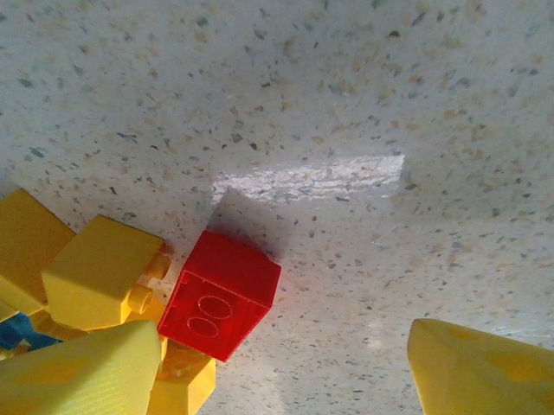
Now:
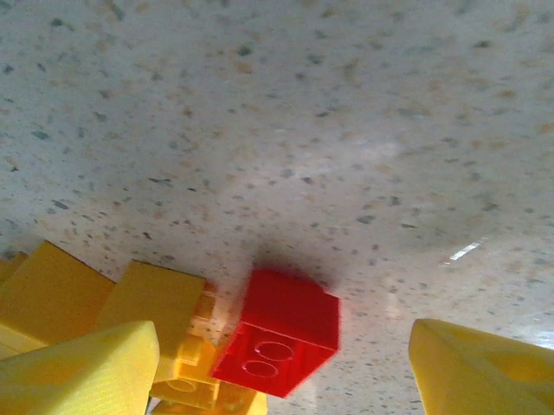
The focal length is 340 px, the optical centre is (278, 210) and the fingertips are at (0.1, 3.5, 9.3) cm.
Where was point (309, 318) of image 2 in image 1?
[248, 277]
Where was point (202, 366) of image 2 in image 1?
[149, 316]
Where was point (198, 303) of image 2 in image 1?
[152, 260]
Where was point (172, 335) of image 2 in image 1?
[122, 282]
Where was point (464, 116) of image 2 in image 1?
[383, 97]
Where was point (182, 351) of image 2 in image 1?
[129, 295]
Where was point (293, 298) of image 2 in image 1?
[236, 259]
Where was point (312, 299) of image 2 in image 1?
[255, 262]
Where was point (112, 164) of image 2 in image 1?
[85, 116]
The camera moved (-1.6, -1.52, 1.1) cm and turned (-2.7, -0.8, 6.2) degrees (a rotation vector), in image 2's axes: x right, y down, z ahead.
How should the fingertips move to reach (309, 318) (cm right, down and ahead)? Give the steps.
Match in image 1: (248, 277)
Lens distortion: small
Without the rotation = (248, 277) rotated by (2.7, 0.8, -6.2) degrees = (259, 263)
Disparity in y = 263 − 318 = -55 px
Pixels from centre = 263 − 210 = 53 px
Depth = (focal length × move down − pixels from centre × move ahead) / disparity = (340 × (-1.52) − 53 × 1.1) / (-55) = (-516.8 − 58.3) / (-55) = -575.1 / (-55) = 10.5 cm
Right of the camera = (x − centre x) × depth / focal length = (309 − 278) × 10.5 / 340 = 1.0 cm
Down from the camera = (y − centre y) × depth / focal length = (318 − 210) × 10.5 / 340 = 3.3 cm
Offset = (right, down, depth) − fingertips = (1.0, 3.3, 10.5) − (0.1, 3.5, 9.3) = (0.9, -0.2, 1.2) cm
Between the fingers? maybe
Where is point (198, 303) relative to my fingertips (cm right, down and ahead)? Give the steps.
Match in image 1: (152, 260)
Lens distortion: small
Without the rotation = (152, 260) rotated by (2.7, 0.8, -6.2) degrees = (163, 256)
Disparity in y = 256 − 303 = -47 px
Pixels from centre = 256 − 210 = 46 px
Depth = (focal length × move down − pixels from centre × move ahead) / disparity = (340 × (-1.52) − 46 × 1.1) / (-47) = (-516.8 − 50.6) / (-47) = -567.4 / (-47) = 12.1 cm
Right of the camera = (x − centre x) × depth / focal length = (198 − 278) × 12.1 / 340 = -2.8 cm
Down from the camera = (y − centre y) × depth / focal length = (303 − 210) × 12.1 / 340 = 3.3 cm
Offset = (right, down, depth) − fingertips = (-2.8, 3.3, 12.1) − (0.1, 3.5, 9.3) = (-2.9, -0.2, 2.8) cm
Between the fingers? no
